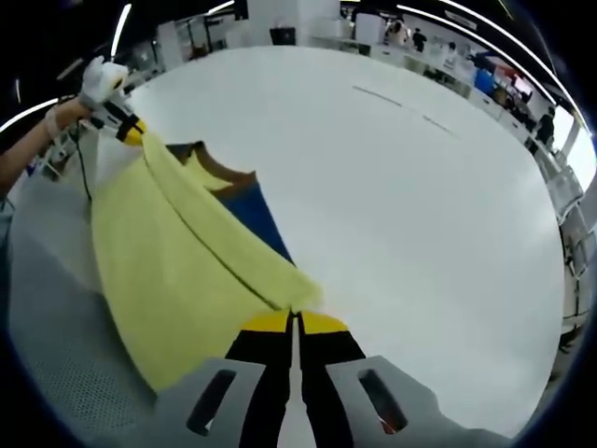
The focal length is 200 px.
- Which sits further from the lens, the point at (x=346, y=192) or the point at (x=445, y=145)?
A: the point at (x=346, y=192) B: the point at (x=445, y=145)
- B: the point at (x=445, y=145)
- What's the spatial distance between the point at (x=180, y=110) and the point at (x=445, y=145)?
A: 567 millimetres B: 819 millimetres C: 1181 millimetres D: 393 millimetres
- A: 567 millimetres
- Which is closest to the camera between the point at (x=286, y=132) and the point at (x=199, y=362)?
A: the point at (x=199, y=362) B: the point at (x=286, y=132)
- A: the point at (x=199, y=362)
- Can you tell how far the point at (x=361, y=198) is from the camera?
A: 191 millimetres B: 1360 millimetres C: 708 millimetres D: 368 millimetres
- A: 191 millimetres
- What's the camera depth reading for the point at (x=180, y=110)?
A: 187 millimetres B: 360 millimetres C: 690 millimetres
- B: 360 millimetres
